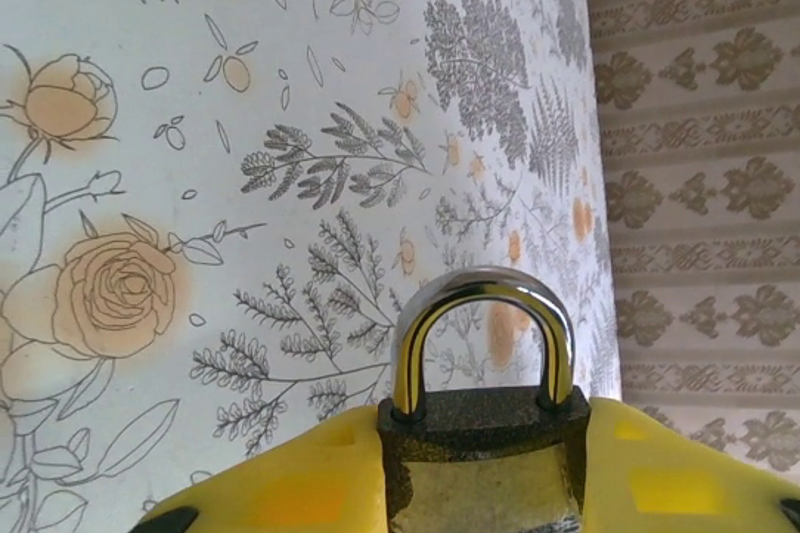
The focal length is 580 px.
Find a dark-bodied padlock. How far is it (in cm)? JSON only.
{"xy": [487, 462], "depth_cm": 8.1}
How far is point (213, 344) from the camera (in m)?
0.140
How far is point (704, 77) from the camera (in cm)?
64.1
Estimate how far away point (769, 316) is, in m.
0.631
